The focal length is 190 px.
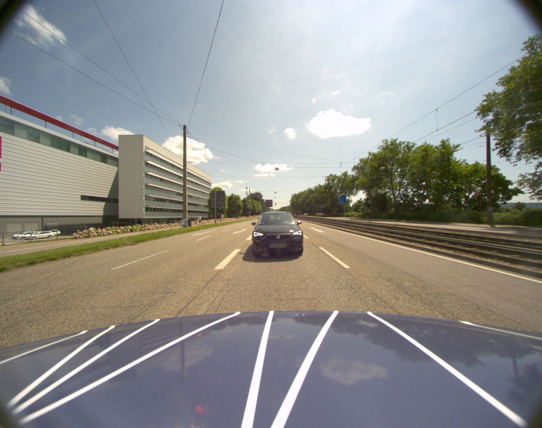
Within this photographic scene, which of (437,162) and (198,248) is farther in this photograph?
(437,162)

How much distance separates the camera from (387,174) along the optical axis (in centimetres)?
3904

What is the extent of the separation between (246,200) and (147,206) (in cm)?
3058

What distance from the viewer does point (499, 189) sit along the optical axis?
2969cm

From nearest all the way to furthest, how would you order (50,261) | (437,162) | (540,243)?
1. (50,261)
2. (540,243)
3. (437,162)

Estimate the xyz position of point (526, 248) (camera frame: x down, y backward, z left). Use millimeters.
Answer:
(1455, -8672, -11576)

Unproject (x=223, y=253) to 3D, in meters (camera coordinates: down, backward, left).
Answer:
(1.61, -8.17, 2.09)

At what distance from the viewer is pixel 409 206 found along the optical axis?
120ft

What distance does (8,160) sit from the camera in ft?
131

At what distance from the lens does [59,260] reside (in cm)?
741

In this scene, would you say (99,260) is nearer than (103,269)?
No

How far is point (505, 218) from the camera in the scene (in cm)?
2071

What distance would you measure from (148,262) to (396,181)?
48.8 m

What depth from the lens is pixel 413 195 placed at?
37.2 meters

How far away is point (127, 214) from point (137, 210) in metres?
3.42

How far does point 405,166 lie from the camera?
116 ft

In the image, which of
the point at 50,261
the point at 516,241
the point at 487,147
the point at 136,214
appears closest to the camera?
the point at 50,261

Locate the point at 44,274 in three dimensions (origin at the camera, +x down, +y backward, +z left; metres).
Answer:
(1.84, -5.99, 7.15)

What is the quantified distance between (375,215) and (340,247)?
43.3 m

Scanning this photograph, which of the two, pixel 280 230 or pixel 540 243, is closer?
pixel 280 230

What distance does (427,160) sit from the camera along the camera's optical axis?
29554mm

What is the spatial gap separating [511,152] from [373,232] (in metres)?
20.1

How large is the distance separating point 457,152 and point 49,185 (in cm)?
8326
